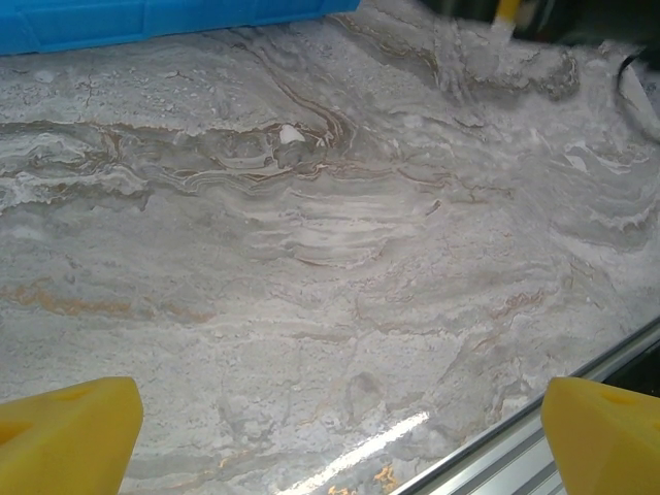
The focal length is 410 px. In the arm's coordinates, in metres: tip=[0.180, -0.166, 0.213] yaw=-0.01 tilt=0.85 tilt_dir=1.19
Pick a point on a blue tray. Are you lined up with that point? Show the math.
Blue tray: pixel (33, 25)
Spot straight below the gripper: (225, 392)
Gap right in the image ~ -0.139 m
Gap up in the image ~ 0.210 m
Image right, in the arm's axes = (cos(yaw), sin(yaw)) = (cos(-0.01), sin(-0.01)) = (1.000, -0.010)
Image up, in the arm's axes = (-sin(yaw), cos(yaw)) = (0.010, 1.000)
Move = gap right * image right + gap up * image up = -0.139 * (1.000, -0.010) + 0.210 * (0.010, 1.000) = (-0.137, 0.211) m
Goal = tip + move = (0.180, -0.166) + (-0.137, 0.211) = (0.043, 0.045) m
Distance to move = sqrt((-0.137)**2 + 0.211**2) = 0.252 m
Lined up (within 0.02 m)? 0.252 >= 0.02, so no
